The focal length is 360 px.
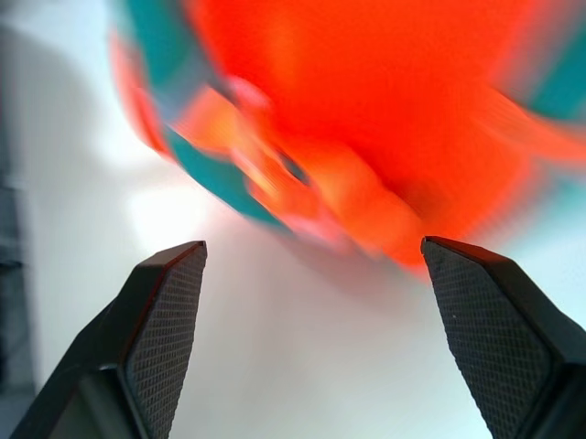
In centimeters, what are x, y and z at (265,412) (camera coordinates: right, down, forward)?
(-0.9, 7.7, 14.2)

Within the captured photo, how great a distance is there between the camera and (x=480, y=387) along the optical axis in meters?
0.074

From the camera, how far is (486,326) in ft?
0.237

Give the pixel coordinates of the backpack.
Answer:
(366, 110)

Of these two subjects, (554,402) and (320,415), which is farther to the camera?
(320,415)

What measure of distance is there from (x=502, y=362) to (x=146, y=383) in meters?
0.065

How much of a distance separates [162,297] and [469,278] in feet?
0.213

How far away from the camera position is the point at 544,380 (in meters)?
0.058

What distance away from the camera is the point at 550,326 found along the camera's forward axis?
6.1cm

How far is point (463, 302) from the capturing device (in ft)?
0.267

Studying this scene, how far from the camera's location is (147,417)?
0.208 ft

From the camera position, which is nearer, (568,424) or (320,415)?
(568,424)

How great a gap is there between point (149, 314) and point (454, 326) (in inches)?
2.69

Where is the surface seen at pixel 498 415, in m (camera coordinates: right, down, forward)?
(0.040, 0.037, 0.068)

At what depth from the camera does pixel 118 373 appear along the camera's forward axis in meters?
0.056

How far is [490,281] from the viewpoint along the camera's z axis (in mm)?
72
